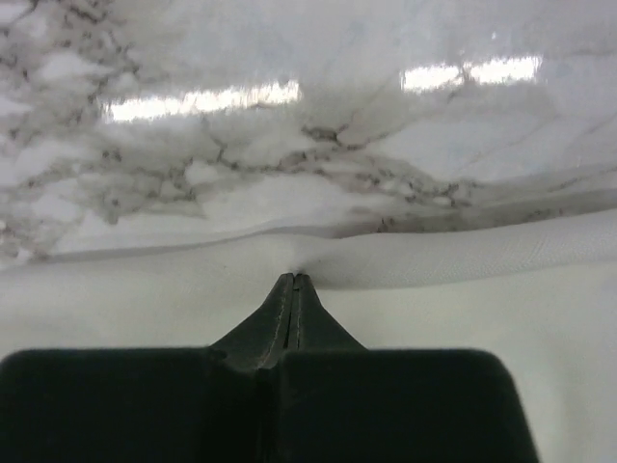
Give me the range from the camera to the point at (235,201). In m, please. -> 0.159 m.
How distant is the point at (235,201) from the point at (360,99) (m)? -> 0.064 m.
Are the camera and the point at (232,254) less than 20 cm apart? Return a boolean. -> True
